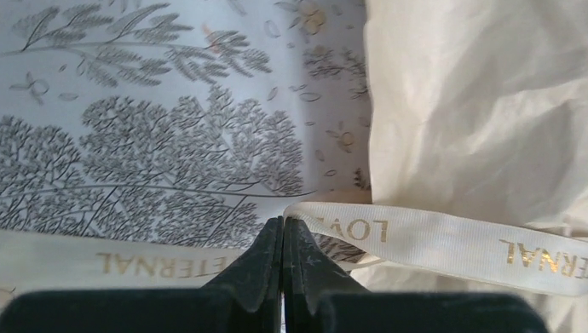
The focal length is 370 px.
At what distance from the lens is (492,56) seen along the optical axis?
0.152m

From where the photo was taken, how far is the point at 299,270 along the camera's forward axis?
0.088 m

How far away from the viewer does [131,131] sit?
0.168m

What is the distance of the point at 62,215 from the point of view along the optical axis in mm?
161

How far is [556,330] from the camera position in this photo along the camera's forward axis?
0.582 ft

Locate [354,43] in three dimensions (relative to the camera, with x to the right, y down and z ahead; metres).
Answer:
(0.033, -0.067, 0.203)

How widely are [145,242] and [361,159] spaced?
12.3 cm

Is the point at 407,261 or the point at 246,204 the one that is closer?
the point at 407,261

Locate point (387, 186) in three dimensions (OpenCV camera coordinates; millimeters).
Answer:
(42, 9, 167)

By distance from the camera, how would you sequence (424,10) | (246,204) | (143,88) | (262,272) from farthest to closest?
(246,204)
(143,88)
(424,10)
(262,272)

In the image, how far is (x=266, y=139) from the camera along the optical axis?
19.0 cm

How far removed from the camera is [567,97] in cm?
14.6

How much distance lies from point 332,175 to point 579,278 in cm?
12.2

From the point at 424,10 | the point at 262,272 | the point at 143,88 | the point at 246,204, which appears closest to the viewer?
the point at 262,272

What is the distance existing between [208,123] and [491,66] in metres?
0.128

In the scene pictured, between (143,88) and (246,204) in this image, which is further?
(246,204)

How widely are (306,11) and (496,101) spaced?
10.2cm

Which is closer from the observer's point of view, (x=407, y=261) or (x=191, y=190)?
(x=407, y=261)

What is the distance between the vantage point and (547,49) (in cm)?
14.6

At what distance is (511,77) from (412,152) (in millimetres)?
49

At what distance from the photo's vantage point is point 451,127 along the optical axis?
16.1 centimetres

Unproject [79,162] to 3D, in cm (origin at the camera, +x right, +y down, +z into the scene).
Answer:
(-9.5, -0.2, 16.1)

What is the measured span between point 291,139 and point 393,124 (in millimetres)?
57
